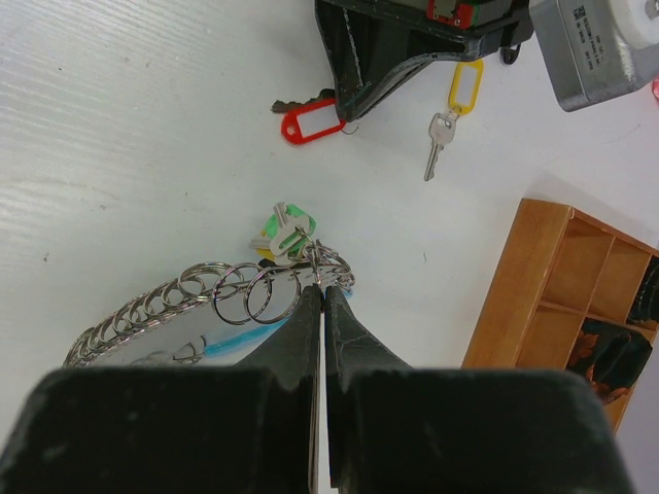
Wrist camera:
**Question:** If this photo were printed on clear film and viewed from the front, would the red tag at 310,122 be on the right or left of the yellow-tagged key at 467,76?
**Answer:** left

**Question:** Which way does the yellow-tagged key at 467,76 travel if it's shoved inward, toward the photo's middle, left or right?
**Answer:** left

